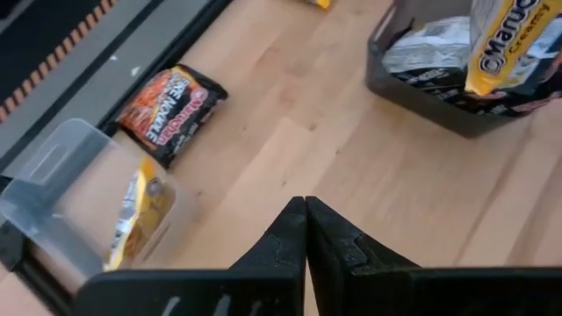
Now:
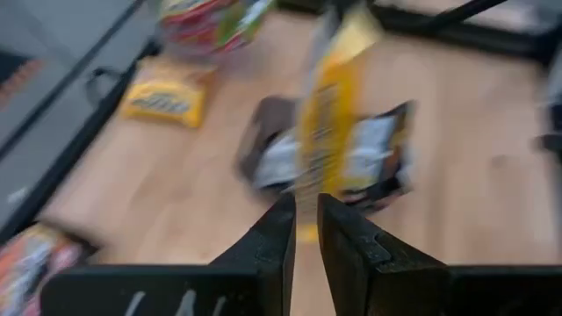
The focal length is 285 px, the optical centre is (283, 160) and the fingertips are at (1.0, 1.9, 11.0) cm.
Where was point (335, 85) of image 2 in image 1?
out of view
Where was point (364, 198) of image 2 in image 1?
[506, 99]
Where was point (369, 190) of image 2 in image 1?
[510, 93]
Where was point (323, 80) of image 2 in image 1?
out of view
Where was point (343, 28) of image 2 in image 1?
out of view
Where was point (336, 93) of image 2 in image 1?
out of view
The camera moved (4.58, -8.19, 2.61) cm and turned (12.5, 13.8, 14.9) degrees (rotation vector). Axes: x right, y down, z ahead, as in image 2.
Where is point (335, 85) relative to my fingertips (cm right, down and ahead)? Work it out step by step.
Match in image 1: out of view, so can't triangulate
Depth ≈ 12.4 cm
Right of the camera = (x - centre x) * depth / focal length = (335 - 283) * 12.4 / 285 = 2.3 cm
Down from the camera = (y - centre y) * depth / focal length = (85 - 160) * 12.4 / 285 = -3.3 cm
From the fingertips = (right, down, depth) - fingertips = (2.3, -3.3, 12.4) - (1.0, 1.9, 11.0) = (1.3, -5.2, 1.4) cm
If I closed now, would that point be between the fingertips? no
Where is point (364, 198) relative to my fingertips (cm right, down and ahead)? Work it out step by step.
Match in image 1: (506, 99)
Lens distortion: small
Corrected for the turn = (506, 99) rotated by (-12.5, -13.8, -14.9) degrees = (395, 127)
Disparity in y = 127 - 198 = -71 px
Pixels from centre = 127 - 160 = -33 px
Depth = (focal length * move down - pixels from centre * move ahead) / disparity = (285 * (-8.19) - (-33) * 2.61) / (-71) = (-2334.15 - (-86.13)) / (-71) = -2248.02 / (-71) = 31.7 cm
Right of the camera = (x - centre x) * depth / focal length = (364 - 283) * 31.7 / 285 = 9.0 cm
Down from the camera = (y - centre y) * depth / focal length = (198 - 160) * 31.7 / 285 = 4.2 cm
From the fingertips = (right, down, depth) - fingertips = (9.0, 4.2, 31.7) - (1.0, 1.9, 11.0) = (8.0, 2.3, 20.7) cm
If I closed now, would that point be between the fingertips? no
